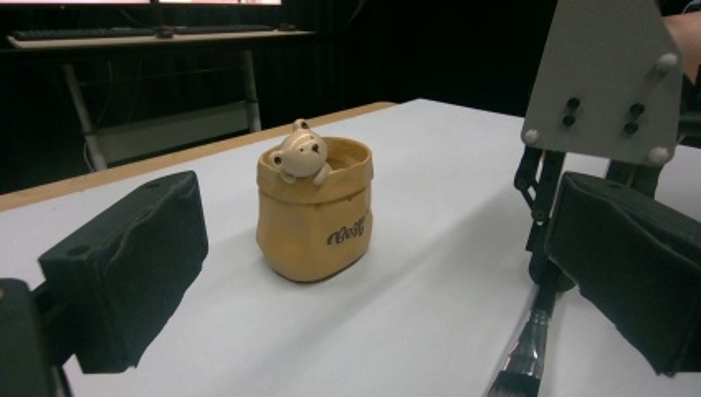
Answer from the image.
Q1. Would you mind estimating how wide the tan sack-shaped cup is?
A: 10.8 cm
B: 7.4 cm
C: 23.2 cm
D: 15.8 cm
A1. B

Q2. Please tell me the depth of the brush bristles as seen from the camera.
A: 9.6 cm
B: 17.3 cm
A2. B

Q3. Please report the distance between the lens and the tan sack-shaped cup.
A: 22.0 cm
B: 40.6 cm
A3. A

